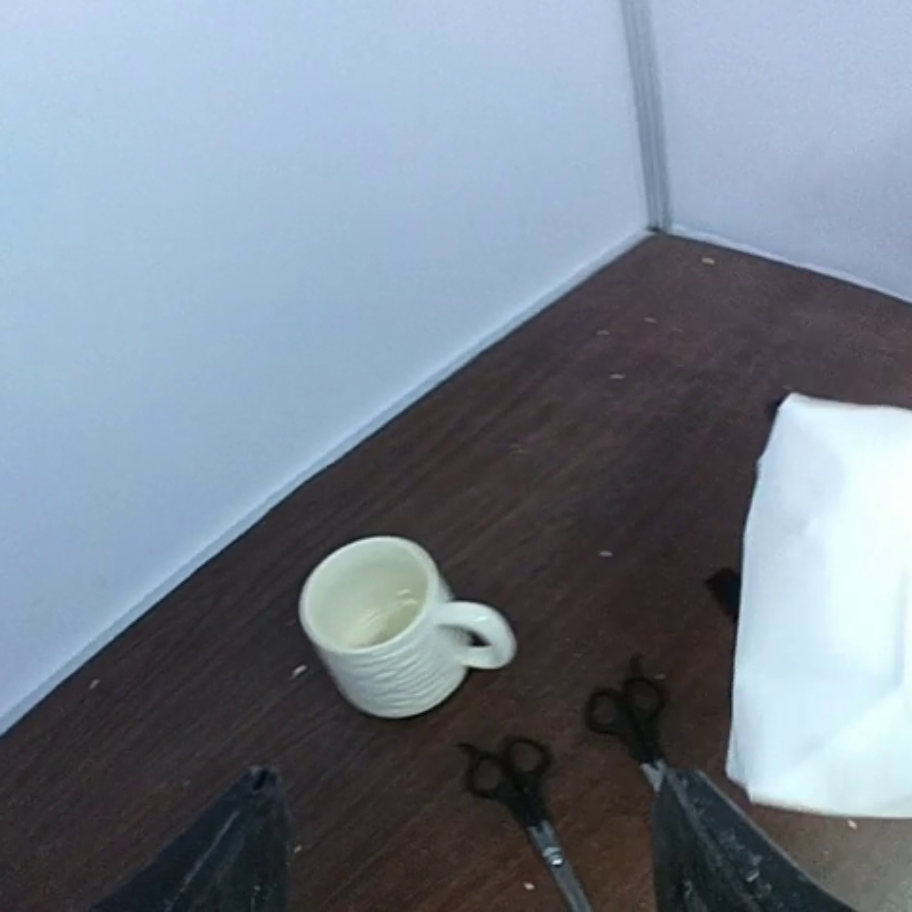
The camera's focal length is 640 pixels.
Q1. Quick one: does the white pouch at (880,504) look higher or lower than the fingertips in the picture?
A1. higher

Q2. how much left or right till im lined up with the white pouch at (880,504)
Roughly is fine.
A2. 0.16 m right

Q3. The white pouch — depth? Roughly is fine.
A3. 0.21 m

